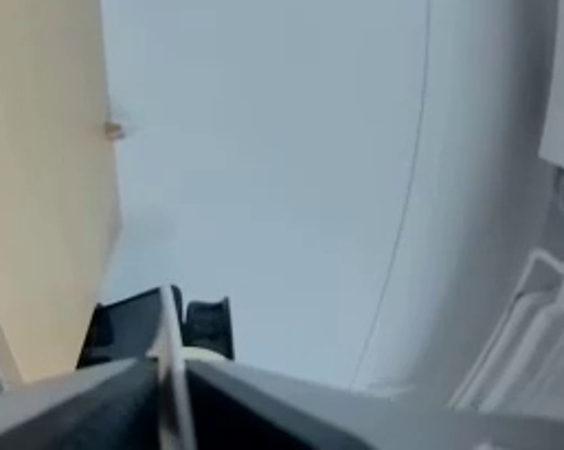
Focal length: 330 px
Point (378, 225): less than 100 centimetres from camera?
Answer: no
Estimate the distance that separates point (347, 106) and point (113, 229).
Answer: The distance is about 1092 millimetres.
